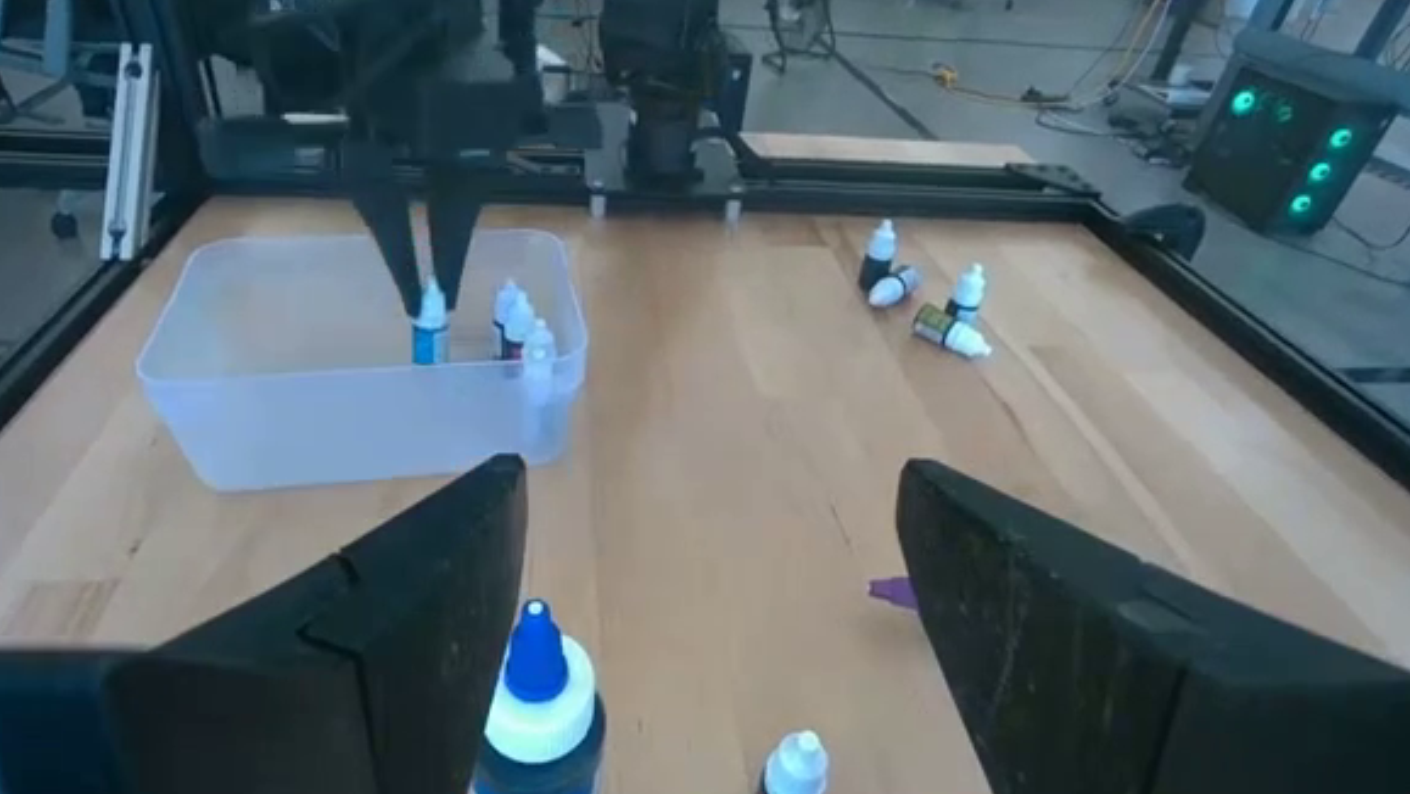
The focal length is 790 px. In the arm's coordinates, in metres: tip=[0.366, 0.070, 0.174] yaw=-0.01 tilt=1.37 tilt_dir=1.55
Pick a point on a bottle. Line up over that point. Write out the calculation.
Bottle: pixel (804, 753)
Spot straight below the gripper: below the picture
Error right in the picture ≈ 0.042 m
Error up in the picture ≈ 0.050 m
Picture right, in the arm's axes = (cos(yaw), sin(yaw)) = (cos(-0.01), sin(-0.01)) = (1.000, -0.010)
Picture up, in the arm's axes = (-sin(yaw), cos(yaw)) = (0.010, 1.000)
Move = error right × picture right + error up × picture up = 0.042 × (1.000, -0.010) + 0.050 × (0.010, 1.000) = (0.043, 0.050) m
Target = tip + move = (0.366, 0.070) + (0.043, 0.050) = (0.409, 0.120) m
Distance to move = √(0.043² + 0.050²) = 0.066 m
Lined up before the move (within 0.02 m)? 0.066 ≥ 0.02, so no
